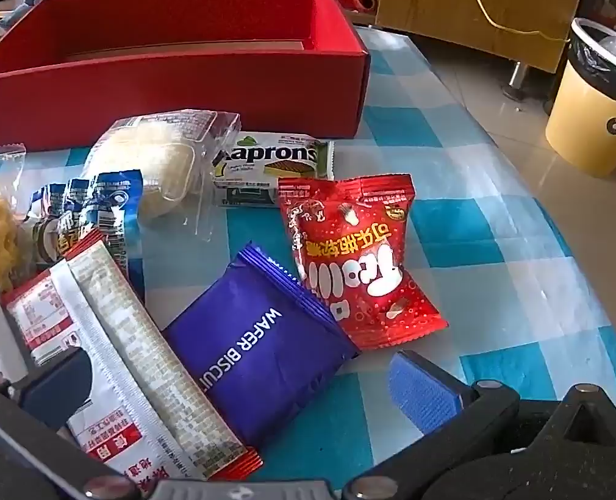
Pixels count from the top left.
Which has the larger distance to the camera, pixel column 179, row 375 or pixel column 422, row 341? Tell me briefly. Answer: Pixel column 422, row 341, I'd say.
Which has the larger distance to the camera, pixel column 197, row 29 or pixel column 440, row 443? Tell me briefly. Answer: Pixel column 197, row 29, I'd say.
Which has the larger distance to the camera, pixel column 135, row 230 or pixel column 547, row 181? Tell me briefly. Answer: Pixel column 547, row 181, I'd say.
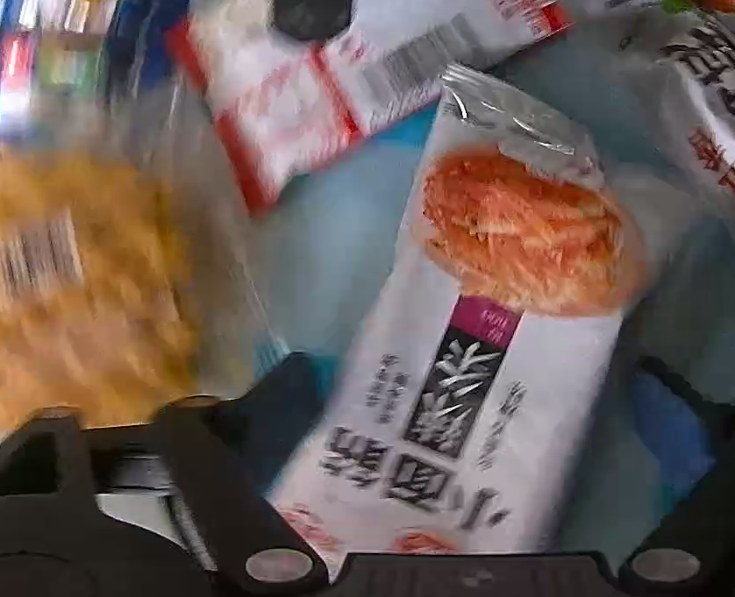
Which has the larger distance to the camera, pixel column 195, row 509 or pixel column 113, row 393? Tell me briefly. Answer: Pixel column 113, row 393, I'd say.
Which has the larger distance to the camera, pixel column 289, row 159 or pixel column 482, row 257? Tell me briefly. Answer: Pixel column 289, row 159, I'd say.
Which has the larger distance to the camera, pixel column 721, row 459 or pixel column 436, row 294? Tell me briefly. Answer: Pixel column 436, row 294, I'd say.
